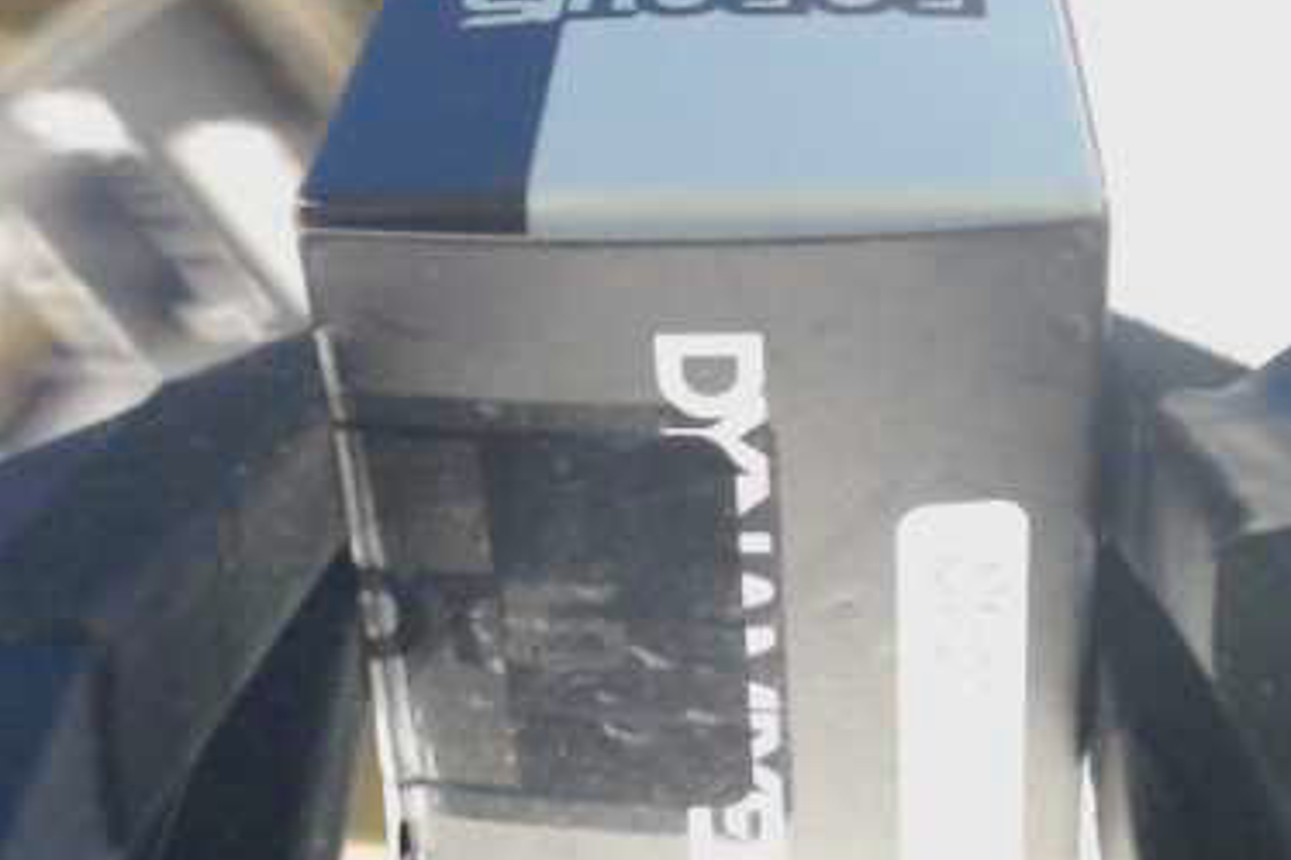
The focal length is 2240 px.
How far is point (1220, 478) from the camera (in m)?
0.110
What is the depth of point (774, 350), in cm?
11.9
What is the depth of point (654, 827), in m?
0.141
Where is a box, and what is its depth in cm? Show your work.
Pixel: (702, 215)
Edges: (343, 424), (1092, 410)
Size in the image = √((1092 − 343)² + (424 − 410)²) = 749 px
Real size ≈ 4.1 cm
Distance = focal length × real size ÷ size in the image = 2240 × 4.1 ÷ 749 = 12.3 cm
